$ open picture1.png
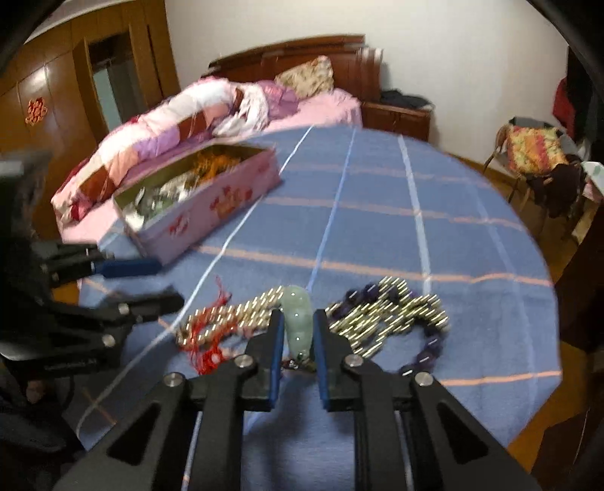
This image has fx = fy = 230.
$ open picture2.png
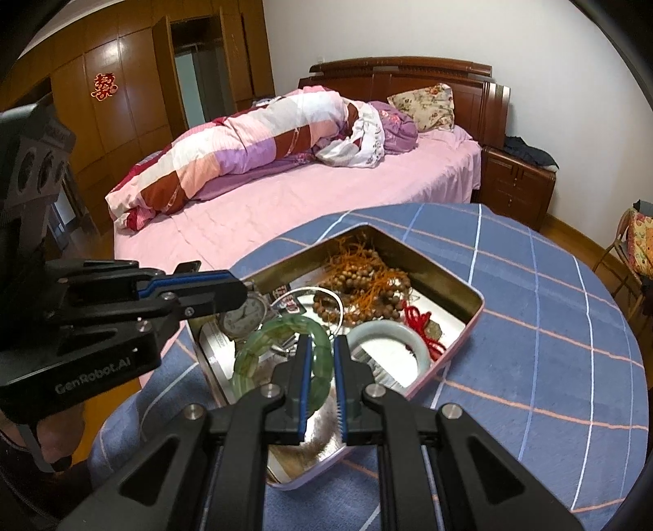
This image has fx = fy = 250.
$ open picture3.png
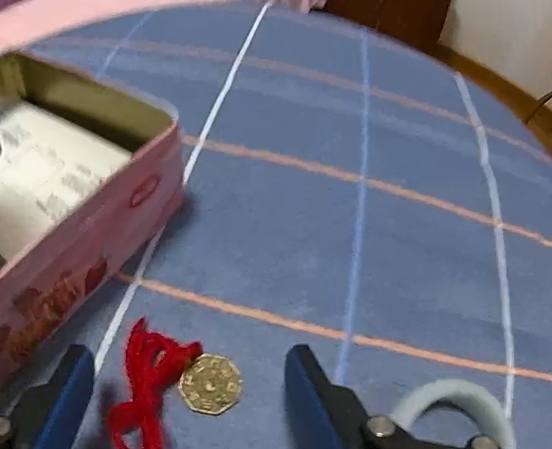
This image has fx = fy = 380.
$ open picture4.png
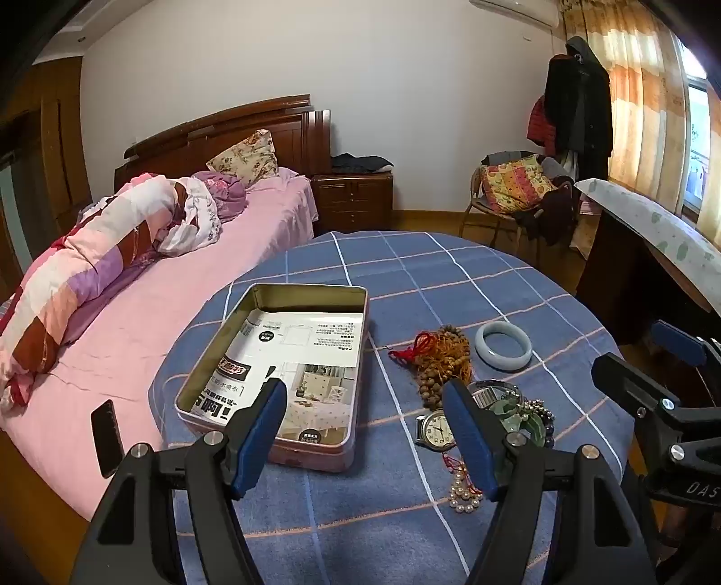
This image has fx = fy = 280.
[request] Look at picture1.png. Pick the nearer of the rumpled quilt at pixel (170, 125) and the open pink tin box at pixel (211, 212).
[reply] the open pink tin box
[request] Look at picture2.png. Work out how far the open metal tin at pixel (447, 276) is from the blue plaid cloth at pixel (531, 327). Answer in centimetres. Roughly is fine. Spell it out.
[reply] twelve centimetres
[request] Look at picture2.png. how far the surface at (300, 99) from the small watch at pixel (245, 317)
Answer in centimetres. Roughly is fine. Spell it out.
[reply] ninety-eight centimetres
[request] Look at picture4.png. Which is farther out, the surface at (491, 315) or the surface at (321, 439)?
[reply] the surface at (491, 315)
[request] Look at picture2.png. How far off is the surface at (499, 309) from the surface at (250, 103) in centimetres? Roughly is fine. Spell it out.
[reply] three hundred twenty-three centimetres
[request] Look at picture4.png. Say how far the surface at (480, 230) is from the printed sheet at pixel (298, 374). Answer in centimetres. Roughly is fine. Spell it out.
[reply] two hundred ten centimetres
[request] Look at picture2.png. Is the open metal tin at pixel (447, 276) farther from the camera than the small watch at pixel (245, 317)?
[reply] yes
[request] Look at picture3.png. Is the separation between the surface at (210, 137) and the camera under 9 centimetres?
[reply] no
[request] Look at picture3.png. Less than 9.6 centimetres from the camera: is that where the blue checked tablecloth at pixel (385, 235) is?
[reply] no
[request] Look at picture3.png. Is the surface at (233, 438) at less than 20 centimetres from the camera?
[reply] yes
